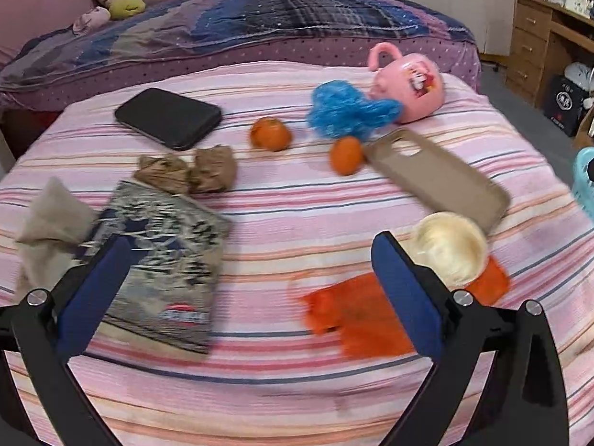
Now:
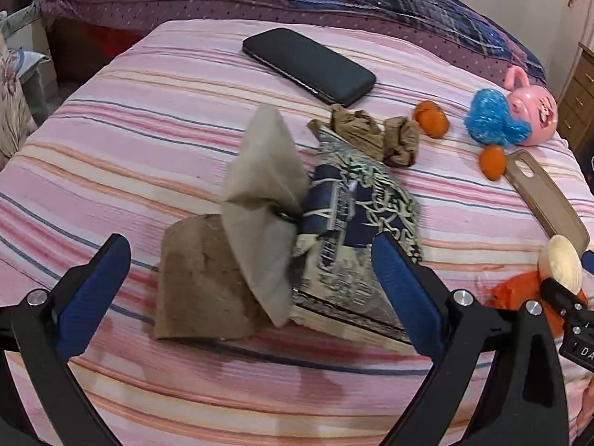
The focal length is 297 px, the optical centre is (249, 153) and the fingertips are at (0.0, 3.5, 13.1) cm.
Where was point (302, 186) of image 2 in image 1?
[83, 226]
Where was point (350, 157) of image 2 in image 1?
[135, 197]
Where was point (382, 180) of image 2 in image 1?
[163, 211]
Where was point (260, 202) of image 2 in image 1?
[41, 242]
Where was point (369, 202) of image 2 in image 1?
[141, 232]
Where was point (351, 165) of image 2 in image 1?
[134, 204]
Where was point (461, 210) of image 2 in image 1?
[289, 218]
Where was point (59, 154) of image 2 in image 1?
out of view
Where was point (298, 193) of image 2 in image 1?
[77, 232]
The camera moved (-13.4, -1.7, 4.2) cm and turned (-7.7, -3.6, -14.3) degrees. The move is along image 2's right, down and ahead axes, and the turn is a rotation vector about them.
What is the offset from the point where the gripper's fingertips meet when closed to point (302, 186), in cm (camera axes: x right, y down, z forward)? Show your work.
Same point in image 1: (83, 226)
Lens distortion: too large to triangulate
Estimated depth ≈ 14.4 cm
Right of the camera = (x - centre x) · depth / focal length = (302 - 249) · 14.4 / 297 = 2.6 cm
Down from the camera = (y - centre y) · depth / focal length = (186 - 153) · 14.4 / 297 = 1.6 cm
Offset = (right, down, depth) - fingertips = (2.6, 1.6, 14.4) - (0.0, 3.5, 13.1) = (2.6, -1.9, 1.3) cm
Would the fingertips close on that exact spot? no
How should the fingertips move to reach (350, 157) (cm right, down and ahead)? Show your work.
Same point in image 1: (135, 197)
Lens distortion: small
With the camera's turn undone = (135, 197) rotated by (7.7, 3.6, 14.3) degrees = (154, 130)
Parallax in x = 154 - 350 = -196 px
Pixels from centre = 154 - 249 = -95 px
Depth = (focal length · move right - pixels from centre · move ahead) / parallax = (297 · (-13.4) - (-95) · 4.2) / (-196) = (-3979.8 - (-399)) / (-196) = -3580.8 / (-196) = 18.3 cm
Right of the camera ≈ 6.5 cm
Down from the camera ≈ 0.2 cm
Offset = (right, down, depth) - fingertips = (6.5, 0.2, 18.3) - (0.0, 3.5, 13.1) = (6.5, -3.3, 5.2) cm
Would the fingertips close on that exact spot? no
